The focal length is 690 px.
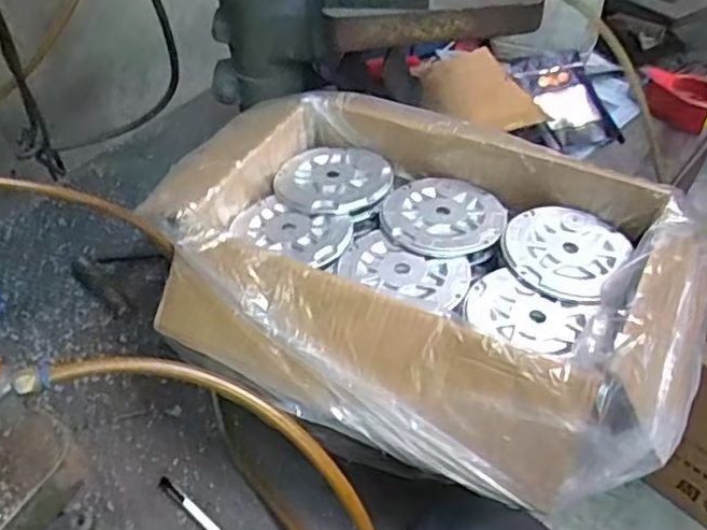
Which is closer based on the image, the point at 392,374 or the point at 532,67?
the point at 392,374

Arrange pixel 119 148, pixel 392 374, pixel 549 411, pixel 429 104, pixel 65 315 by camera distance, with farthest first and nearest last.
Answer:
pixel 119 148, pixel 429 104, pixel 65 315, pixel 392 374, pixel 549 411

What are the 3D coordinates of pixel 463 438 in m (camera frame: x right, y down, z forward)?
(0.092, 0.146, 0.581)

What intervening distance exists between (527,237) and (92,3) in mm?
868

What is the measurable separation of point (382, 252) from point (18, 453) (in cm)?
40.9

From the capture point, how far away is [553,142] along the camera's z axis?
1060 millimetres

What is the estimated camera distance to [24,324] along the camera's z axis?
3.040 ft

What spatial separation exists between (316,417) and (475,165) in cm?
33.9

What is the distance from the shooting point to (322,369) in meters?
0.630

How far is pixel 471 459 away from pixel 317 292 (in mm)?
201

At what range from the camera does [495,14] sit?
801 mm

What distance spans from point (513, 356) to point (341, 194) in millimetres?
304

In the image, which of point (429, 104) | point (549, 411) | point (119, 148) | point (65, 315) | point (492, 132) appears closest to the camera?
point (549, 411)

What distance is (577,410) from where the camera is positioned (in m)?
0.551

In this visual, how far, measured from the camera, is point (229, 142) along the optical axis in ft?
2.652

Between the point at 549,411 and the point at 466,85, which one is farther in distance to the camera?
the point at 466,85

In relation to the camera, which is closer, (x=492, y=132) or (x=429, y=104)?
(x=492, y=132)

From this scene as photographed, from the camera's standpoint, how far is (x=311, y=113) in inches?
33.52

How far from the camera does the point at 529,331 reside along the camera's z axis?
2.110 feet

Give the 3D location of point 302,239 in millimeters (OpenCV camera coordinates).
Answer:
(-55, -28, 751)

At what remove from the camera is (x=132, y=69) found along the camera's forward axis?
133.1 cm

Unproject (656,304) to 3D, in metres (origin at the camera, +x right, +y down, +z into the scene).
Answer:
(0.263, 0.034, 0.594)

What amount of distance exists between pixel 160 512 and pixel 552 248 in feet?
1.609
